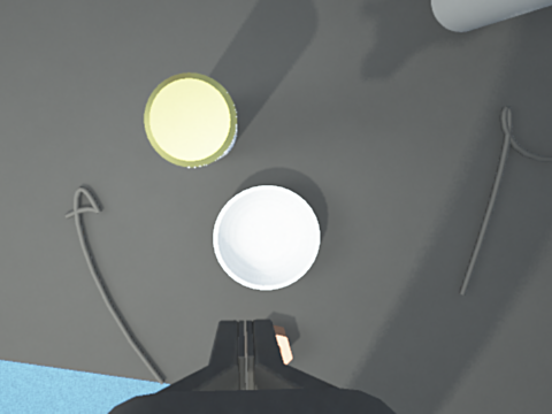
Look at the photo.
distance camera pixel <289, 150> ~0.349 meters
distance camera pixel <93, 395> ~1.155 meters
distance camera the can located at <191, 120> ~0.207 meters
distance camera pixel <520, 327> ~0.402 meters
